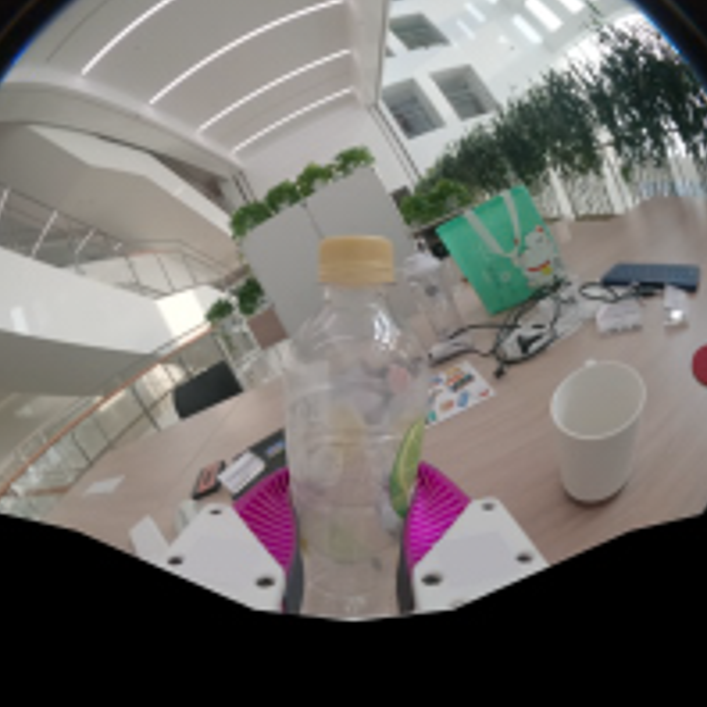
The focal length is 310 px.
From this vantage point, how far off is the wooden table @ 508,476? Tell me briefly.
Roughly 0.30 m from the viewpoint.

The point at 444,169 or the point at 519,390, farther from camera? Tell me briefly.
The point at 444,169, by depth.

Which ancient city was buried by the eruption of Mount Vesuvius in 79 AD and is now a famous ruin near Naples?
Pompeii

Estimate how far the point at 251,326 lies from the wooden table @ 508,476 in the physical scene. Tell me briefly.
I get 3.31 m.

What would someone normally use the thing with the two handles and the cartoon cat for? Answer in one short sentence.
It is a bag, normally used for carrying things.

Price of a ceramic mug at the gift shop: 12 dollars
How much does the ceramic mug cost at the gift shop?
12 dollars

Straight-line distance, the point at 444,169 to the point at 94,365? Tell me briefly.
About 6.09 m.

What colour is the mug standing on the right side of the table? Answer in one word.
White

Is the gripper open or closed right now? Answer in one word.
Open

